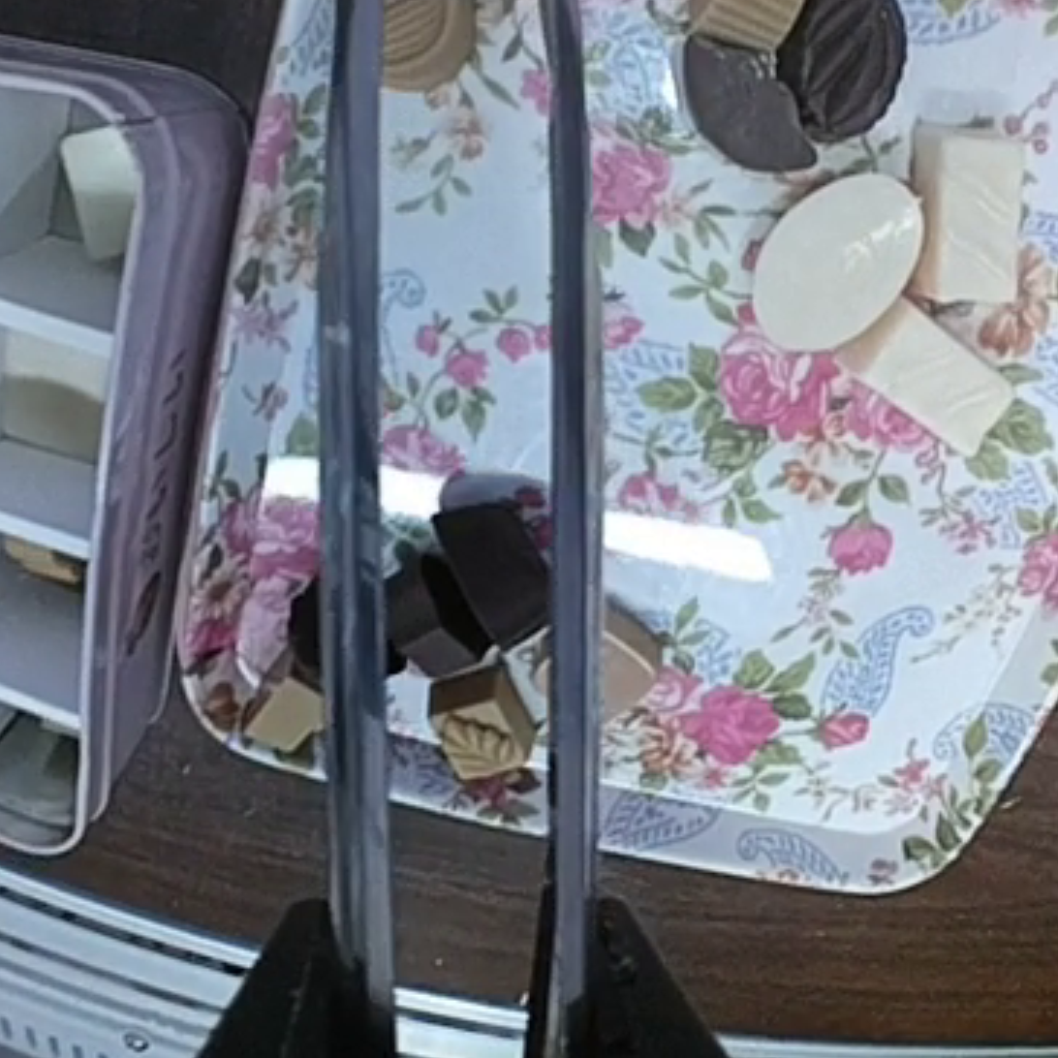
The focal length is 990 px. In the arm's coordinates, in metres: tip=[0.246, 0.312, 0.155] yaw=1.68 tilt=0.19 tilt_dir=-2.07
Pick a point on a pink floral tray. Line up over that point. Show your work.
Pink floral tray: pixel (879, 606)
Spot straight below the gripper: (549, 480)
Offset right in the picture ≈ 0.080 m
Offset up in the picture ≈ -0.032 m
Picture right, in the arm's axes = (cos(yaw), sin(yaw)) = (cos(1.68), sin(1.68)) = (-0.109, 0.994)
Picture up, in the arm's axes = (-sin(yaw), cos(yaw)) = (-0.994, -0.109)
Move = offset right · picture right + offset up · picture up = 0.080 · (-0.109, 0.994) + (-0.032) · (-0.994, -0.109) = (0.023, 0.083) m
Goal = tip + move = (0.246, 0.312) + (0.023, 0.083) = (0.269, 0.395) m
Distance to move = √(0.023² + 0.083²) = 0.086 m
Lined up before the move (within 0.02 m)? 0.086 ≥ 0.02, so no
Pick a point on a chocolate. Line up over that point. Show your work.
Chocolate: pixel (847, 47)
Spot straight below the gripper: (549, 480)
Offset right in the picture ≈ 0.057 m
Offset up in the picture ≈ 0.093 m
Picture right, in the arm's axes = (cos(yaw), sin(yaw)) = (cos(1.68), sin(1.68)) = (-0.109, 0.994)
Picture up, in the arm's axes = (-sin(yaw), cos(yaw)) = (-0.994, -0.109)
Move = offset right · picture right + offset up · picture up = 0.057 · (-0.109, 0.994) + 0.093 · (-0.994, -0.109) = (-0.099, 0.047) m
Goal = tip + move = (0.246, 0.312) + (-0.099, 0.047) = (0.147, 0.359) m
Distance to move = √((-0.099)² + 0.047²) = 0.110 m
Lined up before the move (within 0.02 m)? 0.110 ≥ 0.02, so no
